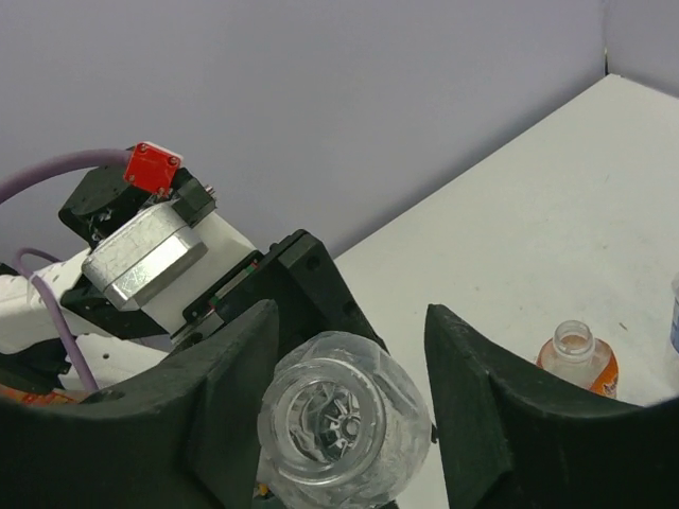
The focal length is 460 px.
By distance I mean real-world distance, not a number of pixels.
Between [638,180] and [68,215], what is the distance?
71.5 cm

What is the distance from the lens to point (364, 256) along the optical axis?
2.662 ft

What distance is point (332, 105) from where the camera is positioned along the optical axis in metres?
0.68

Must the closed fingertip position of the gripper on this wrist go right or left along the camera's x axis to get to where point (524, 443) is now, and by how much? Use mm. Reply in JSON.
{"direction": "right", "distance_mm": 21}

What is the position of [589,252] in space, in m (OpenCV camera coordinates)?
(0.347, -0.002, 0.621)

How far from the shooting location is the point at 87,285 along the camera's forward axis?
1.162 ft

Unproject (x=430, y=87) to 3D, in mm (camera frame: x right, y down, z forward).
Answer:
(144, -265, 721)

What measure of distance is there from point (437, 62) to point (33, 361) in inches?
25.82

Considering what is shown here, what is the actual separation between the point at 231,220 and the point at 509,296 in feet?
1.42

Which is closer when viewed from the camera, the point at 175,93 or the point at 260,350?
the point at 260,350

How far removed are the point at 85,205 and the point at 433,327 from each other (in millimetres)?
215

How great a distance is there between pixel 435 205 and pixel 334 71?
0.962ft

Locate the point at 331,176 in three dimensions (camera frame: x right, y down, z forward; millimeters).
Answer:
(-12, -126, 749)

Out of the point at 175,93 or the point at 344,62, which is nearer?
the point at 175,93

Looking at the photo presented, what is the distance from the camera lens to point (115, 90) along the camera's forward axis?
1.865ft

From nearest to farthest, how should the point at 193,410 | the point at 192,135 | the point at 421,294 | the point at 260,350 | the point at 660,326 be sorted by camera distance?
the point at 193,410 < the point at 260,350 < the point at 660,326 < the point at 192,135 < the point at 421,294

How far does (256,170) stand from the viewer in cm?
69.6

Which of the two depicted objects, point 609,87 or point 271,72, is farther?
point 609,87

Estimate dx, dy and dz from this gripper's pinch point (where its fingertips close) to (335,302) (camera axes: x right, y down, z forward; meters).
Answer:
(-0.006, 0.007, 0.086)

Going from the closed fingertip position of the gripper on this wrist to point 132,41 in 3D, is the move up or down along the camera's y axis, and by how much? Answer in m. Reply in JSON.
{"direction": "up", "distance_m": 0.267}

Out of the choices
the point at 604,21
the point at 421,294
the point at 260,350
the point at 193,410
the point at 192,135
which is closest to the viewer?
the point at 193,410

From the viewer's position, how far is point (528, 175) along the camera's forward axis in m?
0.76

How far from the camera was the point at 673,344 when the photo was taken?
440 mm

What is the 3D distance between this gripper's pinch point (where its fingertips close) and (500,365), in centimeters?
6.6

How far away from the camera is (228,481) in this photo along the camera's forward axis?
0.301 ft

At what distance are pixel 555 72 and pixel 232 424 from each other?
882 mm

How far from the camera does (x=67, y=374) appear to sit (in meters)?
0.50
